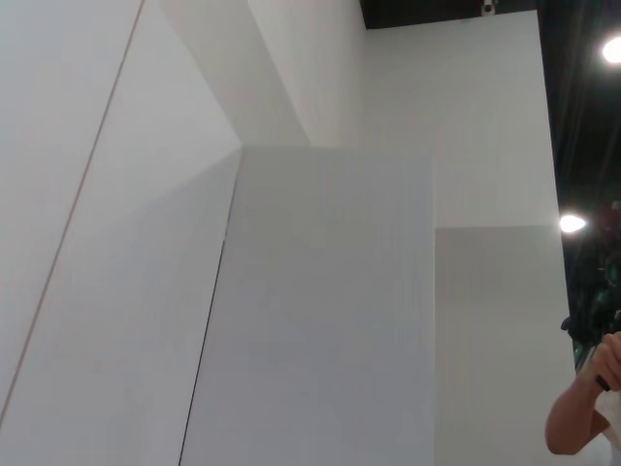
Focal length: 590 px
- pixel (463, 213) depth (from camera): 213cm.
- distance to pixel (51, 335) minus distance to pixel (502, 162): -153cm.
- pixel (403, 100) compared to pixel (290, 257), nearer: Pixel (290, 257).
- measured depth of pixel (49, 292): 67cm.
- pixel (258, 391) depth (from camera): 97cm.
